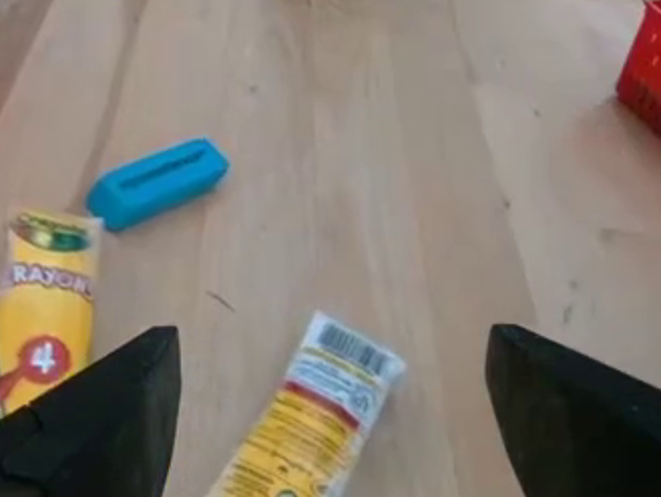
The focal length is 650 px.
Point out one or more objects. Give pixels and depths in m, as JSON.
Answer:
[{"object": "yellow packet", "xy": [298, 447], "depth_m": 0.191}]

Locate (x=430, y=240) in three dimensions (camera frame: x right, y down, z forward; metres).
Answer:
(0.043, -0.004, 0.291)

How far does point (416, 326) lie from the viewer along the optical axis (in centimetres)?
25.8

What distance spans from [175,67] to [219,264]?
0.124 m

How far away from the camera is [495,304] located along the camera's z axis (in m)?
0.276

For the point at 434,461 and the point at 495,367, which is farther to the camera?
the point at 434,461

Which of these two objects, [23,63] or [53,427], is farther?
[23,63]

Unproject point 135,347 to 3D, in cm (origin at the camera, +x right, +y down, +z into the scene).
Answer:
(-2.9, 1.4, 9.3)

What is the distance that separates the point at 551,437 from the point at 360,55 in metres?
0.312

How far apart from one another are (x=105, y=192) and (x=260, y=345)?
3.31 inches

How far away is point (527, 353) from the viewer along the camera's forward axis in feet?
0.317

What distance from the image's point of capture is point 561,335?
276 mm

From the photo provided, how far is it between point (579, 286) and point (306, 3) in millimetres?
227

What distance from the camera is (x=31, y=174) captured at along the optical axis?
0.253 metres

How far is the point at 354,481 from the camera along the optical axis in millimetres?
212

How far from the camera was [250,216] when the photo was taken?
10.66 inches

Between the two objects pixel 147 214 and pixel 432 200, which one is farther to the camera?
pixel 432 200

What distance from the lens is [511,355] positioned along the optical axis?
10.1cm
